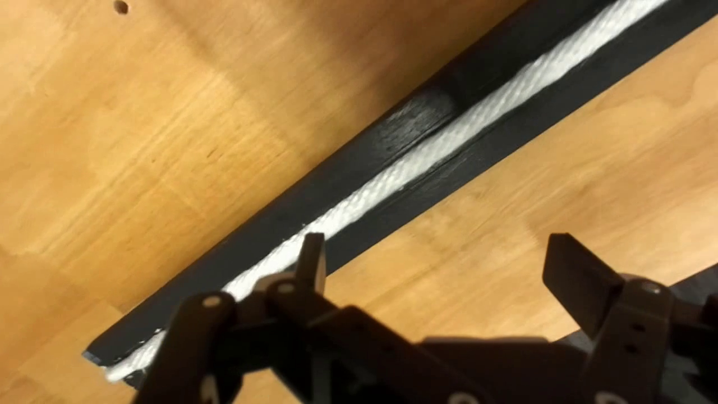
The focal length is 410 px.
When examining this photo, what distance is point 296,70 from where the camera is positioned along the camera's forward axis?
0.292 metres

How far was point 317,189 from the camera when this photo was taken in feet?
0.894

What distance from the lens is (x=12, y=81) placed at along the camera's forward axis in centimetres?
30.0

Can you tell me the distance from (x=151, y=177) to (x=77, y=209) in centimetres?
7.6

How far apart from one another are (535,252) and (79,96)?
0.382m

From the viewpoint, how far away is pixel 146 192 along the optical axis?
1.110 feet

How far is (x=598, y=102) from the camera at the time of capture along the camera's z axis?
0.297 meters

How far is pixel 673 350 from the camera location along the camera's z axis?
11.4 cm

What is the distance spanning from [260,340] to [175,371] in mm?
30

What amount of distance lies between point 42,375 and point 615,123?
594mm

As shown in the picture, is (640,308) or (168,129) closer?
(640,308)

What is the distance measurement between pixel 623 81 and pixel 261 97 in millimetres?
258

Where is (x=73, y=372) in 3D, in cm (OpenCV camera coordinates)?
(-30.4, 17.8, 43.6)

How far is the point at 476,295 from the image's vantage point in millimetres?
379

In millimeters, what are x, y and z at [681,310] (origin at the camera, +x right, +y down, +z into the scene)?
(88, 29, 113)

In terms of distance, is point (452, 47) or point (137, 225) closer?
point (452, 47)

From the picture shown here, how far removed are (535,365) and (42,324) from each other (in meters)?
0.480

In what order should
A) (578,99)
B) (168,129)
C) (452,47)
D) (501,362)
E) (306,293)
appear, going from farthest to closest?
(168,129), (452,47), (578,99), (306,293), (501,362)

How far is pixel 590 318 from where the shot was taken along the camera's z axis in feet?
0.429

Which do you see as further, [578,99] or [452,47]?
[452,47]

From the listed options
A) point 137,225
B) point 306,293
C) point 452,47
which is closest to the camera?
point 306,293

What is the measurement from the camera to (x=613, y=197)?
0.331 meters

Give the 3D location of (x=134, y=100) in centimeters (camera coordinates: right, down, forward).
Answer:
(-16.8, -7.7, 30.4)
